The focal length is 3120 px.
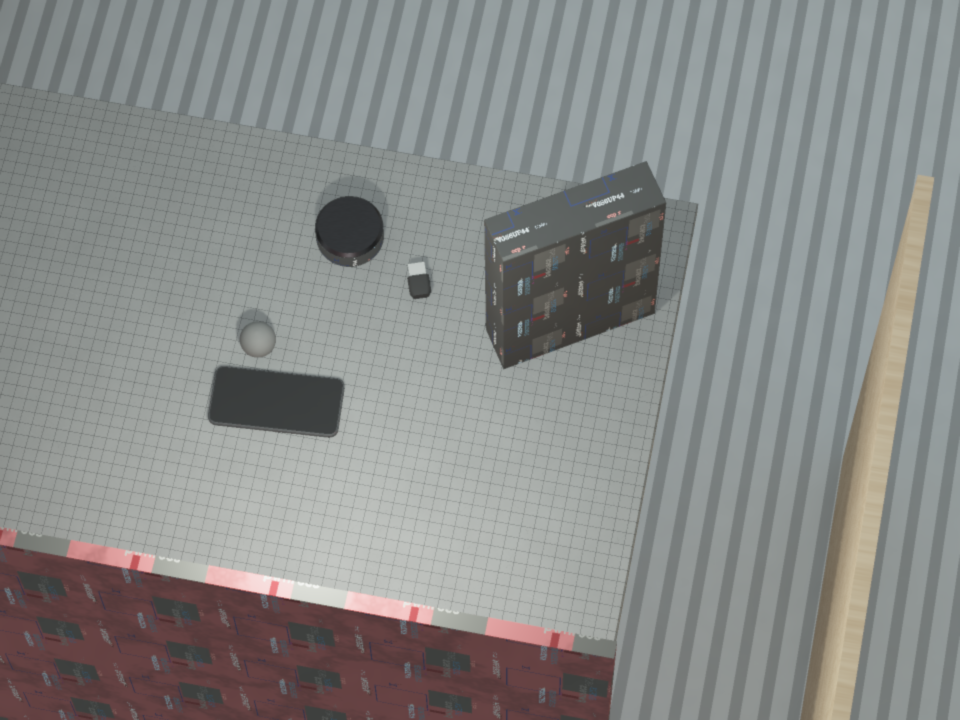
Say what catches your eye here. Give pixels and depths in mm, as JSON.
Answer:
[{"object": "ball", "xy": [257, 339], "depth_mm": 3785}, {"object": "phone", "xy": [276, 401], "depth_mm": 3790}]

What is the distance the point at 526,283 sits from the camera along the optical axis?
3.61m

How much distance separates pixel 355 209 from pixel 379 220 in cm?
3.4

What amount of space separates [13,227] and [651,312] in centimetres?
80.4

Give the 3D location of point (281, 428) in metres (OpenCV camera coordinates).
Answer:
(-0.240, 0.083, 3.775)

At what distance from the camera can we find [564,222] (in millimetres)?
3551

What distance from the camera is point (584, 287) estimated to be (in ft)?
12.09

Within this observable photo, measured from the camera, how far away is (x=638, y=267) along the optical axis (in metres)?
3.69

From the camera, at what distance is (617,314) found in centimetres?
379.7

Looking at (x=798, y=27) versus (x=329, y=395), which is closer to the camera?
(x=329, y=395)

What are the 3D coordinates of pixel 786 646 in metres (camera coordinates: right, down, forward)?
(0.438, 0.410, 4.457)

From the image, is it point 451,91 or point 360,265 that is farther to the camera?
point 451,91

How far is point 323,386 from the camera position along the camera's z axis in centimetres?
379.7

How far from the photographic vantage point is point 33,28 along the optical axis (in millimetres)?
4874

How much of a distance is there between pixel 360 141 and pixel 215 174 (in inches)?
34.81

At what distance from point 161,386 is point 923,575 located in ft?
4.17

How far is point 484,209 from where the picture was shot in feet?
12.80
